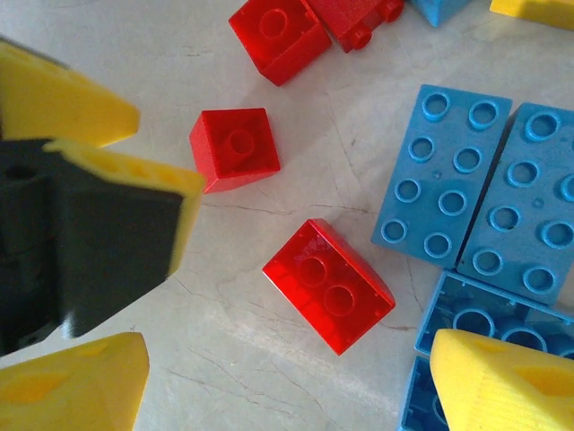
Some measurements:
The camera's distance to the red lego @ (334, 287) comes out to 14.4 cm.
The camera's distance to the blue block @ (465, 304) comes out to 12.7 cm.
The camera's distance to the studs-up blue brick @ (455, 129) comes out to 12.6 cm.
